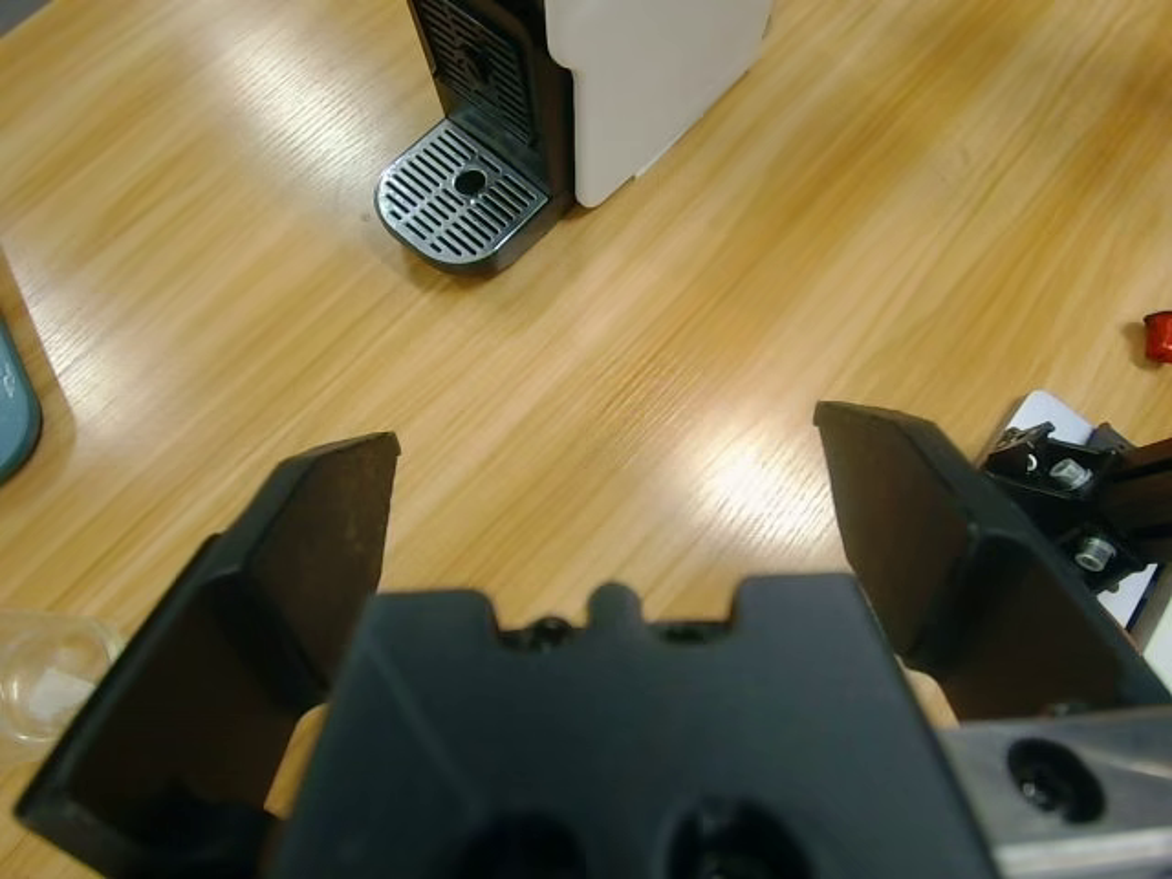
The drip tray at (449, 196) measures 3.2 inches across.
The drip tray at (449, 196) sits 12.2 inches from the camera.
